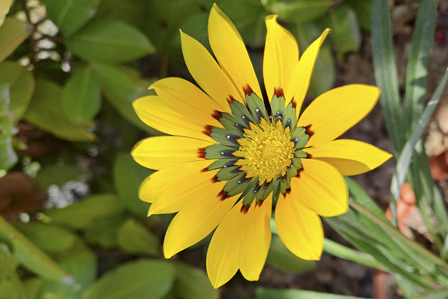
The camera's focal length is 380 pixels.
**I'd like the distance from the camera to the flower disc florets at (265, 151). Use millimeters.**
Estimated at 117mm.

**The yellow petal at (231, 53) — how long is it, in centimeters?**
My estimate is 2.8cm.

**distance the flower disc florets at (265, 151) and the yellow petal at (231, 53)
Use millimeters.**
Somewhere around 32mm.

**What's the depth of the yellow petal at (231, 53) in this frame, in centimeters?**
Roughly 10.4cm.

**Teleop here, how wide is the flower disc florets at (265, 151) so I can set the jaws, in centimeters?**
Approximately 1.8cm.

